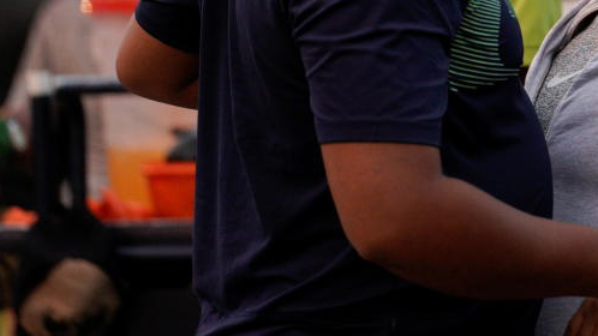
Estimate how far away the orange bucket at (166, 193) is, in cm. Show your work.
Edge pixels: (170, 161), (170, 219)
Real size ≈ 15.9 cm
Apparent size = 219 - 161 = 58 px
Focal length ≈ 3210 px
Distance = focal length * real size / apparent size = 3210 * 15.9 / 58 = 880.0 cm
